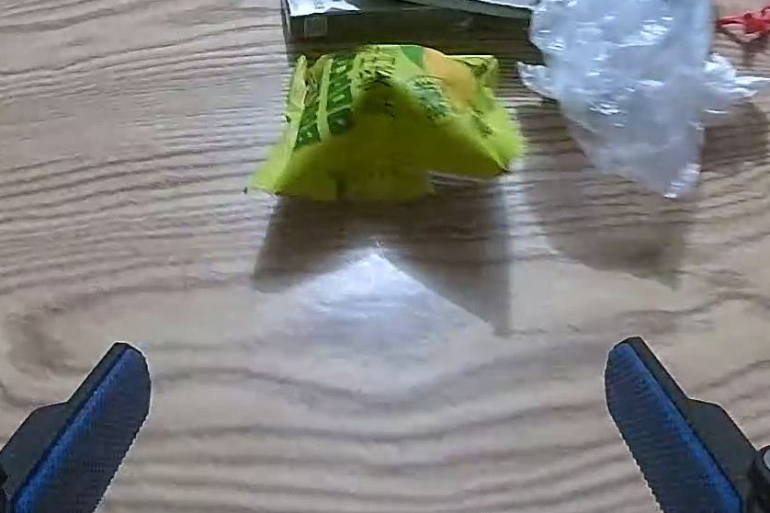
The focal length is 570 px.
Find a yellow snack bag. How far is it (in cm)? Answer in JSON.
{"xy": [381, 116], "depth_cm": 17.9}
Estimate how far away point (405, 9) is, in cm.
24.8
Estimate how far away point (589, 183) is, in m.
0.214
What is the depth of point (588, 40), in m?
0.196
